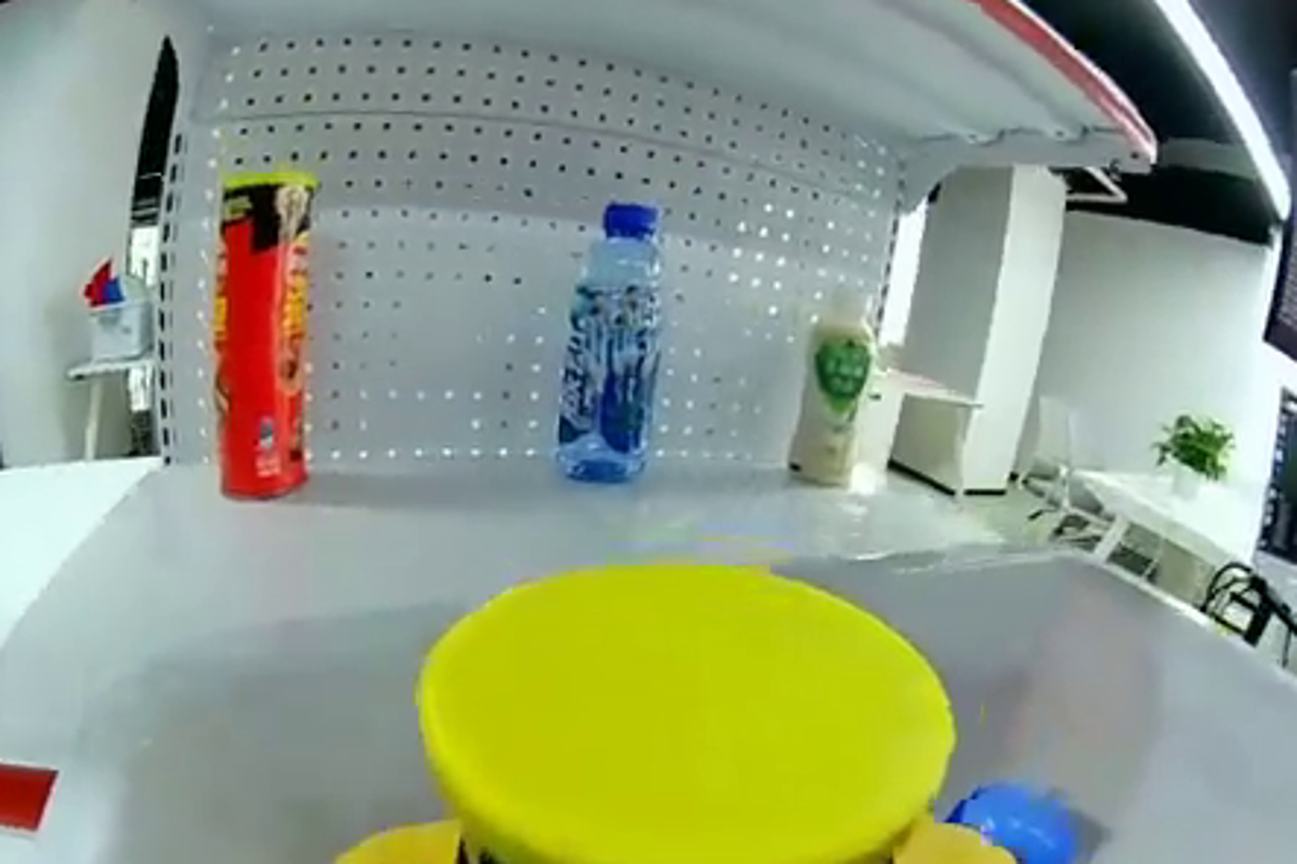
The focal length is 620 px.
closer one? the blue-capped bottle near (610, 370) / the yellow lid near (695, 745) The yellow lid
